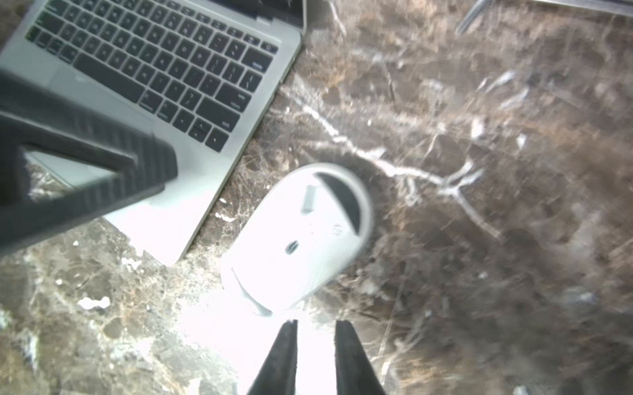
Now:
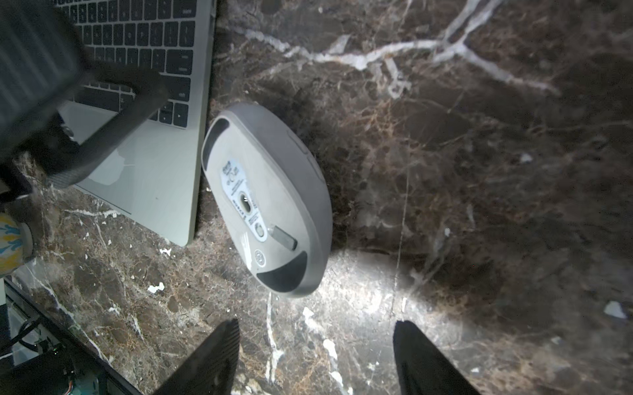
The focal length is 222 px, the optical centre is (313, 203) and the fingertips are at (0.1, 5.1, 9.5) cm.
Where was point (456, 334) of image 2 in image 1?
out of view
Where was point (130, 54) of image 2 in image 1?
[177, 64]
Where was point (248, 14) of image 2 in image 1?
[310, 95]
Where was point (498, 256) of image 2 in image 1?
[458, 340]
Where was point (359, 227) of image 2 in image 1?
[361, 293]
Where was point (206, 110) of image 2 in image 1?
[245, 147]
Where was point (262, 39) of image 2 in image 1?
[317, 118]
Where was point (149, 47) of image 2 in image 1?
[203, 69]
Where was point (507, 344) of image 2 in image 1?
out of view
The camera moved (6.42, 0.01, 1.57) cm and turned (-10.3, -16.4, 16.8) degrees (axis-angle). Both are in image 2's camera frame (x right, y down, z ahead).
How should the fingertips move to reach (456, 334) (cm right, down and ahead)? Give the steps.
In image 1: out of view, so can't triangulate
Depth by eye ≈ 11.7 cm
Right of the camera ≈ 7.6 cm
Down from the camera ≈ 6.5 cm
From the fingertips = (right, down, depth) - fingertips = (7.6, 6.5, 11.7) - (0.1, 5.1, 9.5) = (7.5, 1.4, 2.2) cm
Would closing now pinch that exact spot? no
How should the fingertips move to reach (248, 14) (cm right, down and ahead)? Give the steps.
In image 1: (310, 95)
Lens distortion: small
With the camera's turn undone = (310, 95) rotated by (10.3, 16.4, -16.8) degrees = (335, 35)
Disparity in x = 335 - 248 = 87 px
Pixels from centre = 335 - 313 = 22 px
Depth = (focal length · move right - pixels from centre · move ahead) / disparity = (222 · 6.42 - 22 · 1.57) / 87 = (1425.24 - 34.54) / 87 = 1390.7 / 87 = 16.0 cm
Right of the camera ≈ -4.7 cm
Down from the camera ≈ -12.7 cm
From the fingertips = (right, down, depth) - fingertips = (-4.7, -12.7, 16.0) - (0.1, 5.1, 9.5) = (-4.8, -17.8, 6.5) cm
Would closing now pinch that exact spot? no
